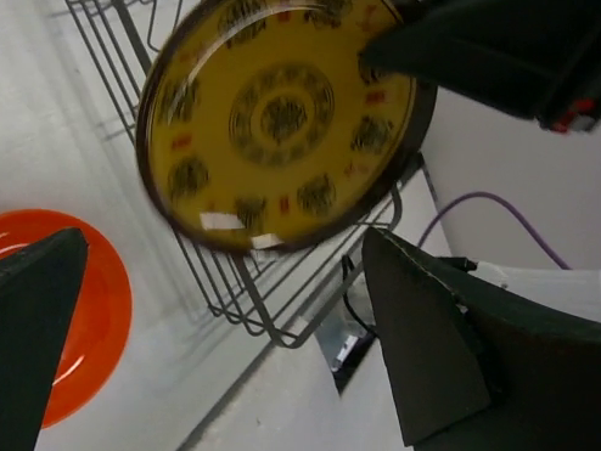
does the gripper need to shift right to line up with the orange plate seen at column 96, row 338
No
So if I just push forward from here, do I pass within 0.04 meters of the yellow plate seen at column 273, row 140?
No
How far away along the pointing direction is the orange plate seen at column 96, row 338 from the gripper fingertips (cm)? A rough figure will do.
6 centimeters
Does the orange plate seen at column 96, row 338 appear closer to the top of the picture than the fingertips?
No
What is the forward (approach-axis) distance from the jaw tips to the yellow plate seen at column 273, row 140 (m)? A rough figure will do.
0.09 meters
